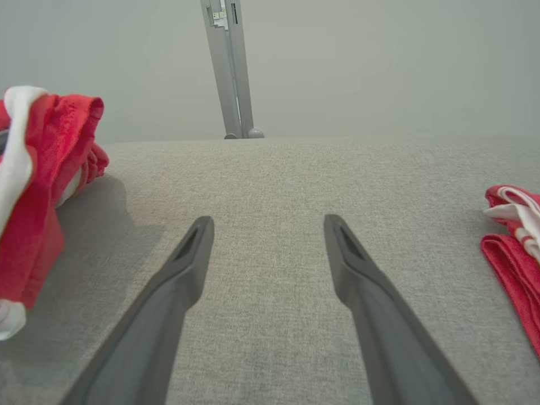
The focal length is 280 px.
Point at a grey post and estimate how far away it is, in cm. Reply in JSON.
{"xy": [232, 67], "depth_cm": 55.8}
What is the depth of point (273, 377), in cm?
14.2
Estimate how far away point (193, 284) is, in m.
0.085
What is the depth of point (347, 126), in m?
0.591
